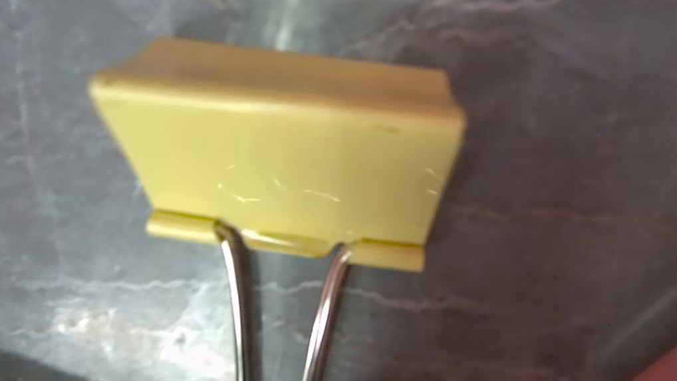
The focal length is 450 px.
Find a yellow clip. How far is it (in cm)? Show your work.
Location: (302, 148)
Edge pixels: (110, 129), (449, 173)
Size in the image = sqrt((449 - 110)**2 + (173 - 129)**2) = 342 px
Physical size ~ 5.0 cm
Depth = focal length * physical size / size in the image = 450 * 5.0 / 342 = 6.6 cm
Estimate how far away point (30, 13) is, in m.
0.08
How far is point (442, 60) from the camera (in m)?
0.08
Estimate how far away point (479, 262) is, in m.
0.08
